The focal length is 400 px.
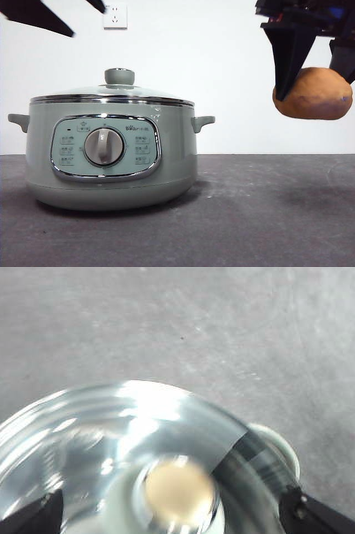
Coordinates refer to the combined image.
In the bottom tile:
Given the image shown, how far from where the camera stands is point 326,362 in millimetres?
642

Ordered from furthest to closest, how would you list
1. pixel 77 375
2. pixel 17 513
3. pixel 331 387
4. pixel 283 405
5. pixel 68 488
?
pixel 331 387 → pixel 283 405 → pixel 77 375 → pixel 68 488 → pixel 17 513

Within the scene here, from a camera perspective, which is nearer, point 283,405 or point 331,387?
point 283,405

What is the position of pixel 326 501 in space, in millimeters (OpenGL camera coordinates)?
(177, -120, -475)

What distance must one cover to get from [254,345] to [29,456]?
430 millimetres

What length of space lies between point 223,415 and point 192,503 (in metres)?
0.14

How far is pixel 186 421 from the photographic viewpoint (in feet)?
1.08

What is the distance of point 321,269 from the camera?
2.726ft

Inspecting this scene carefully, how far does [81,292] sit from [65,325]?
7.5 centimetres

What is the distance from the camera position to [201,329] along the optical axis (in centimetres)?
60.9

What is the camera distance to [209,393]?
1.744ft

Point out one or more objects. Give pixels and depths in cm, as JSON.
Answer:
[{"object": "knob", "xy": [164, 520], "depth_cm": 19.7}]

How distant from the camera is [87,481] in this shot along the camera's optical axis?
318 millimetres

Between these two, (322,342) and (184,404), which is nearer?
(184,404)

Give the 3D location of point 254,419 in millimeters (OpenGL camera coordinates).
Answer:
(101, -25, -526)

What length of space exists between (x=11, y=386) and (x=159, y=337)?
0.22m

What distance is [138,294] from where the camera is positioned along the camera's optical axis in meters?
0.62

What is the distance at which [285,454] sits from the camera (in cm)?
34.2
